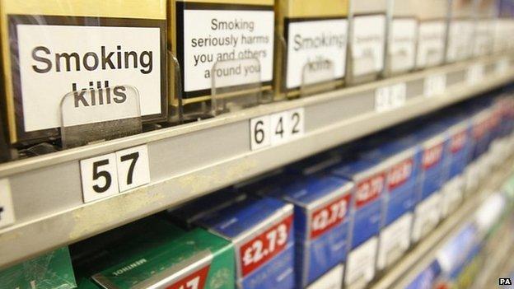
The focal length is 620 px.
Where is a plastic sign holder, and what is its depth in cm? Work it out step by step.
Position in the image: (100, 115)
Opposite edges: (61, 125), (139, 104)
Apparent size = sqrt((139 - 61)^2 + (125 - 104)^2) = 81 px
Real size: about 2.8 cm
Distance from the camera = focal length * real size / apparent size = 620 * 2.8 / 81 = 21.4 cm
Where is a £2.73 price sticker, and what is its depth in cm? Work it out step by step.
Position in the image: (264, 246)
Opposite edges: (240, 267), (292, 221)
Apparent size = sqrt((292 - 240)^2 + (267 - 221)^2) = 69 px
Real size: about 3.3 cm
Distance from the camera = focal length * real size / apparent size = 620 * 3.3 / 69 = 29.7 cm
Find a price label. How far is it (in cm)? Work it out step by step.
Position in the image: (114, 173)
Opposite edges: (82, 185), (147, 160)
Apparent size = sqrt((147 - 82)^2 + (185 - 160)^2) = 70 px
Real size: about 2.4 cm
Distance from the camera = focal length * real size / apparent size = 620 * 2.4 / 70 = 21.3 cm
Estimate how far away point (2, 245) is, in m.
0.194
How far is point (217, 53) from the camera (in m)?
0.254
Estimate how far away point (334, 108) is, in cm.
31.1
